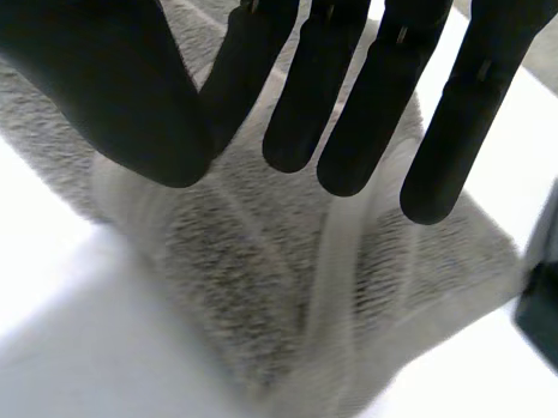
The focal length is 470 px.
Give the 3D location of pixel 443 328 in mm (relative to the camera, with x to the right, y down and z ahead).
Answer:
(74, 54, 214)

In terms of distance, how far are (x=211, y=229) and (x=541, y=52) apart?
54.9 centimetres

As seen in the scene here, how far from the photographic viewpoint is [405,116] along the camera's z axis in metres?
0.267

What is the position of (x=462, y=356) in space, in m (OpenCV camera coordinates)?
(0.082, 0.066, 0.212)

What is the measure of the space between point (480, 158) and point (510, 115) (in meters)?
0.116

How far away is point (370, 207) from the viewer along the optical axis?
216 millimetres

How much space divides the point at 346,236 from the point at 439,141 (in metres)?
0.081

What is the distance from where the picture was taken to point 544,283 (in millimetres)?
241

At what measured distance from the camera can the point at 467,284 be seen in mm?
236

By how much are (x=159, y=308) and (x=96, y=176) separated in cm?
4.8

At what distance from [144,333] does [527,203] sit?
28.7 centimetres

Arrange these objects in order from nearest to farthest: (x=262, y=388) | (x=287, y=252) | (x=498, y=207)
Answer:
(x=262, y=388), (x=287, y=252), (x=498, y=207)

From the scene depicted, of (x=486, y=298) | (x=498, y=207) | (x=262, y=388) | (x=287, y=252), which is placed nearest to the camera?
(x=262, y=388)

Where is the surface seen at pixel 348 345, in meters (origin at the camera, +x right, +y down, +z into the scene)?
(0.021, 0.042, 0.144)

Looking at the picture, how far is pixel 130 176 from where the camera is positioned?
0.152 metres

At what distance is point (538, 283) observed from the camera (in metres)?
0.244

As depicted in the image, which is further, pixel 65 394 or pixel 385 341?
pixel 385 341

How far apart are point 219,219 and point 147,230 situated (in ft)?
0.073

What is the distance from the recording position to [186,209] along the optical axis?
0.472 feet

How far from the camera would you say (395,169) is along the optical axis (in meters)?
0.239

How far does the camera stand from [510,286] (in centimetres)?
25.5

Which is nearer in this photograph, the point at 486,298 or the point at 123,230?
the point at 123,230

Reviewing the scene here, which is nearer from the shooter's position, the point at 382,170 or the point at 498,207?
the point at 382,170
